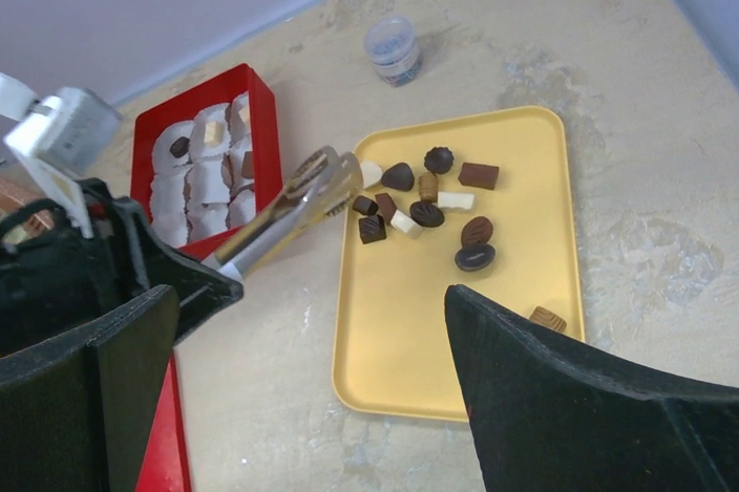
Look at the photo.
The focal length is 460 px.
side shift to align with the yellow tray at (394, 376) (cm):
right 7.7
sideways offset of the white chocolate at (449, 200) from fingertips (cm):
right 13.5
the brown rectangular chocolate at (478, 176) left-right relation to gripper:
right
the white chocolate at (449, 200) distance along gripper axis (cm):
23.5
TCP to the brown rectangular chocolate at (478, 176) along tool axis (cm):
25.3
